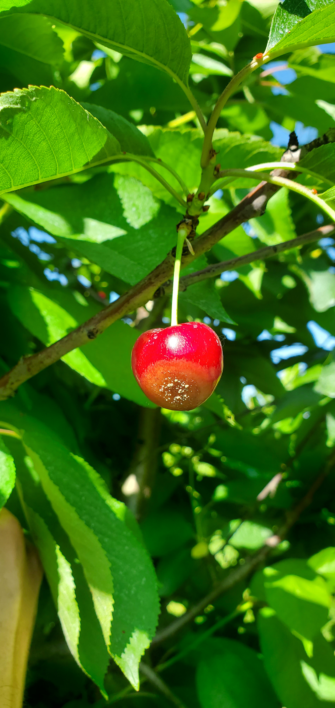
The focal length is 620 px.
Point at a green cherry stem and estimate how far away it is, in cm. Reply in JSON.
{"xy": [177, 275], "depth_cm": 14.6}
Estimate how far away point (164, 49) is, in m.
0.158
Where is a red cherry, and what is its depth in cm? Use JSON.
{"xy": [178, 364], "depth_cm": 14.3}
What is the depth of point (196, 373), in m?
0.144
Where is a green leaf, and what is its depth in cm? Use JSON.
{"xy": [100, 548], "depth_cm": 18.7}
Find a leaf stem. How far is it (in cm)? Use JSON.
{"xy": [220, 106], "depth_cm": 15.2}
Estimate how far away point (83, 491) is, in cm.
20.4
